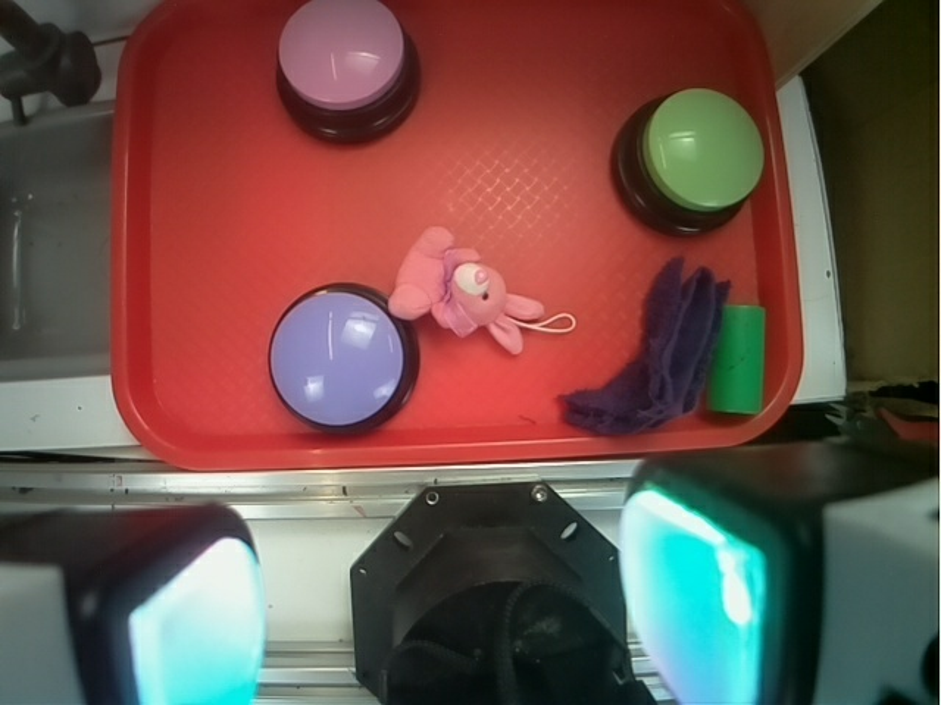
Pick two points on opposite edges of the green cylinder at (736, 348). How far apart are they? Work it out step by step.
Actual size ≈ 6.0 cm
Edges: (735, 413), (738, 306)
Size in the image = sqrt((738 - 735)^2 + (413 - 306)^2) = 107 px
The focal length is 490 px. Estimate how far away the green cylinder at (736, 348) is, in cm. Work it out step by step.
Depth = focal length * actual size / size in the image = 490 * 6.0 / 107 = 27.5 cm
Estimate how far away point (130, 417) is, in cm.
28.0
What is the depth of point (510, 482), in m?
0.27
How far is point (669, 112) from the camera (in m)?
0.26
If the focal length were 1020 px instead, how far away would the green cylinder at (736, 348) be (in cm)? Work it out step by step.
Depth = focal length * actual size / size in the image = 1020 * 6.0 / 107 = 57.2 cm
